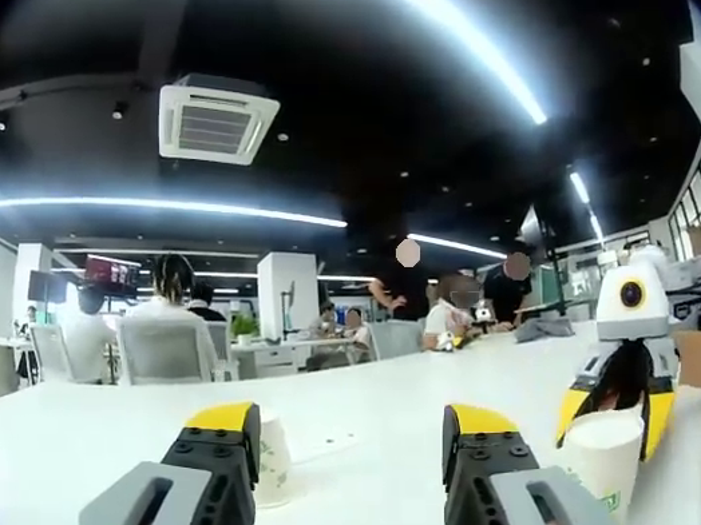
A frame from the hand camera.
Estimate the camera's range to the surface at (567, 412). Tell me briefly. It's about 0.13 meters away.
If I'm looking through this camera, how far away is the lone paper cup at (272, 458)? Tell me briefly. I'd say 0.19 meters.
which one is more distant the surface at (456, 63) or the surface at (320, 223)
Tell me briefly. It's the surface at (320, 223).
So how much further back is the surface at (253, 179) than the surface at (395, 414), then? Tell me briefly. 2.72 meters farther.
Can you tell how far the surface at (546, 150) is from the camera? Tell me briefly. I'd estimate 2.62 meters.
